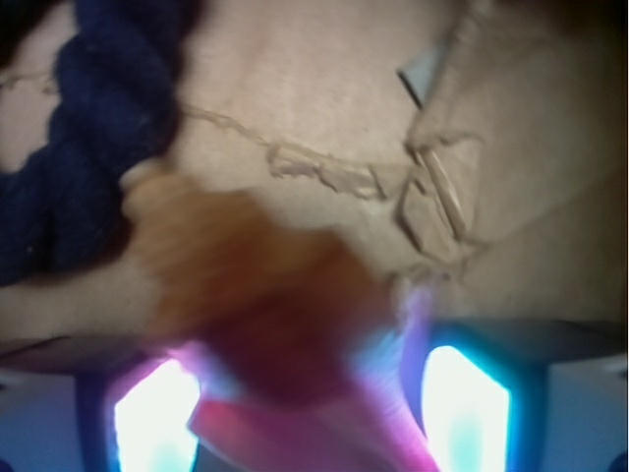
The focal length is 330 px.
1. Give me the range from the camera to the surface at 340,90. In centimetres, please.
roughly 6.2 centimetres
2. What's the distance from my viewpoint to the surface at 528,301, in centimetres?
roughly 6.5 centimetres
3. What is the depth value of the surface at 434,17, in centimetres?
roughly 6.3 centimetres
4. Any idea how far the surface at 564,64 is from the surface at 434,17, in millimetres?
roughly 30 millimetres
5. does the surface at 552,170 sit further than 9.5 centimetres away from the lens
nope
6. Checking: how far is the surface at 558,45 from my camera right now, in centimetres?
roughly 6.1 centimetres
